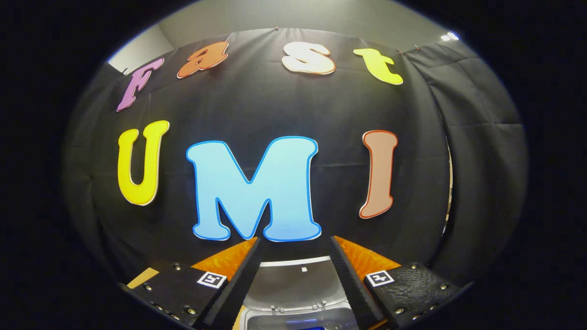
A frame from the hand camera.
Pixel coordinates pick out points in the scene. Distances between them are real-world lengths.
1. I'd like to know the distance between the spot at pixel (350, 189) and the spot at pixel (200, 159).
~39.0 cm
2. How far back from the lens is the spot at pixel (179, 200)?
~32.6 cm
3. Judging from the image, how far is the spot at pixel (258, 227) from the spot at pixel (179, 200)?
~23.6 cm
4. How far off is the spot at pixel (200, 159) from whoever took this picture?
~33.4 cm
